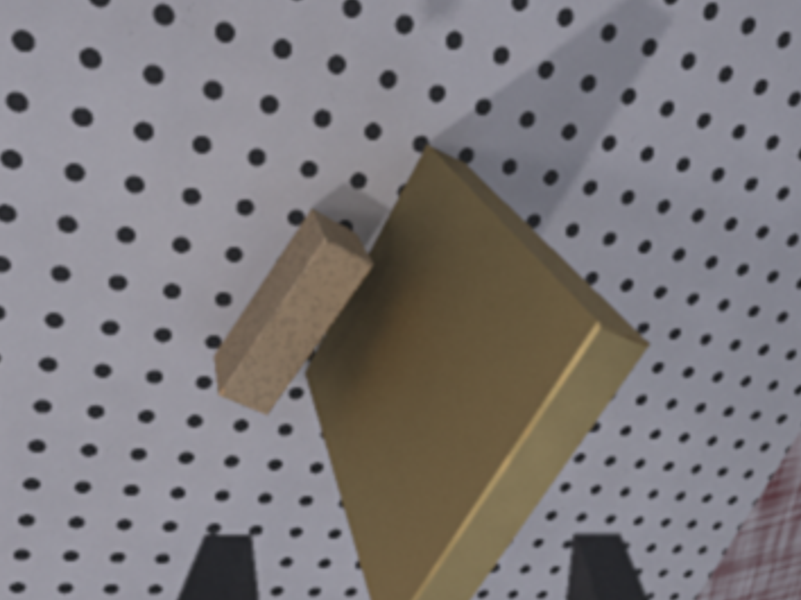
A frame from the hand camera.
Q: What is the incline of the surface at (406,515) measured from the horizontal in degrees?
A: 90
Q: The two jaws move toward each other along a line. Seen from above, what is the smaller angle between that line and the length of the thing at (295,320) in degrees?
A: 53
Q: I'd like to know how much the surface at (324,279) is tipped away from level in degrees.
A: 0
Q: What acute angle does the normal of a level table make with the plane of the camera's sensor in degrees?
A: 59
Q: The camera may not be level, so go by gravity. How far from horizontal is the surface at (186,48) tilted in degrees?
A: 0
